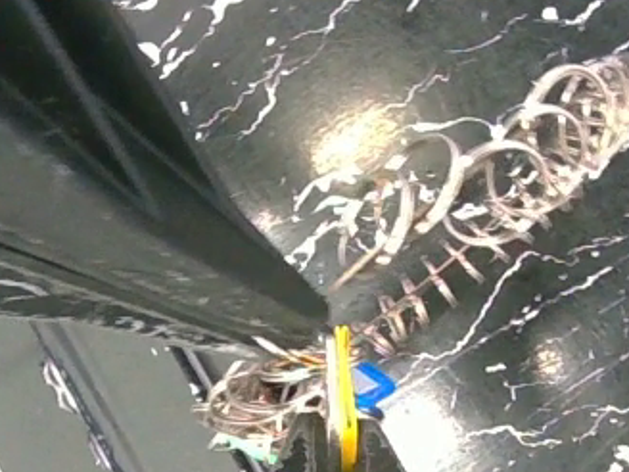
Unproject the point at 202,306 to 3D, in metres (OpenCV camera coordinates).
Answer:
(-0.018, 0.011, 0.123)

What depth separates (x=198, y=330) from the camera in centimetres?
12.7

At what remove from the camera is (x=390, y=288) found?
0.358 metres

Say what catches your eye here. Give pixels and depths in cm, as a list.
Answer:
- flat yellow-headed key (340, 367): 11.6 cm

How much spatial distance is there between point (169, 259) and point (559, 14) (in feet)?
0.949

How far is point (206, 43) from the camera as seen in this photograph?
1.292 feet

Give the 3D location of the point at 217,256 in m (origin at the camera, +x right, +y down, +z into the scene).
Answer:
(-0.016, 0.003, 0.125)

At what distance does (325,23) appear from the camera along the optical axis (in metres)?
0.379

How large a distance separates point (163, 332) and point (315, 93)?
0.266 m

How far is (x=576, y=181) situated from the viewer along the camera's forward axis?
13.42 inches

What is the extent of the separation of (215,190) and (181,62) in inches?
10.78

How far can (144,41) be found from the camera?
1.322ft

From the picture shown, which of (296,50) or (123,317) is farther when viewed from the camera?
(296,50)

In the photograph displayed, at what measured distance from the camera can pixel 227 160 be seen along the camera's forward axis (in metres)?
0.385

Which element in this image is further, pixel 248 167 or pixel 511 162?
pixel 248 167

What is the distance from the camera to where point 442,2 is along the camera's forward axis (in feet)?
1.199

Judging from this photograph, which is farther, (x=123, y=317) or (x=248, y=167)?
(x=248, y=167)
